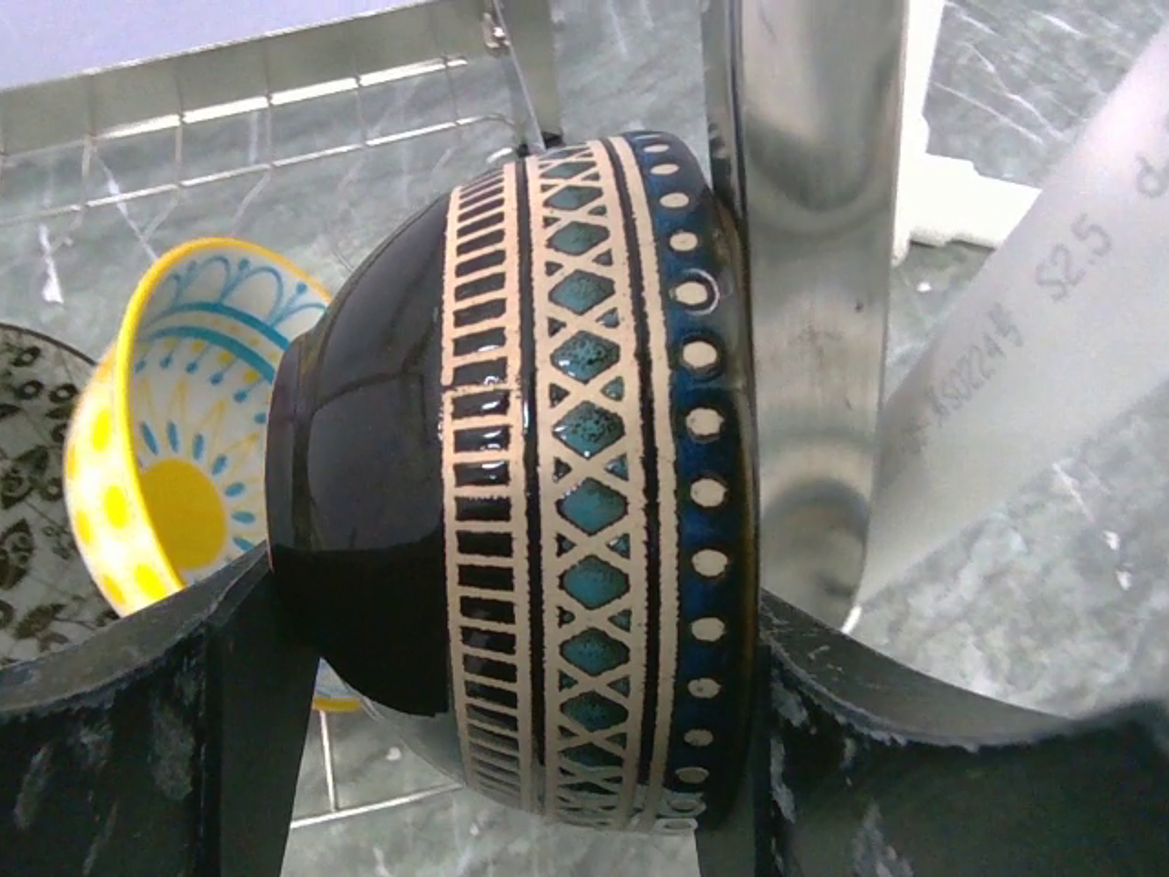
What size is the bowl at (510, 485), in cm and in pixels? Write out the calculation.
Real span ≈ 8.3 cm
Edges: (498, 168), (522, 807)
Span in the image = √((522 − 498)² + (807 − 168)²) = 639 px
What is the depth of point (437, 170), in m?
0.370
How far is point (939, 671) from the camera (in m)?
0.258
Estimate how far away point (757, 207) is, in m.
0.092
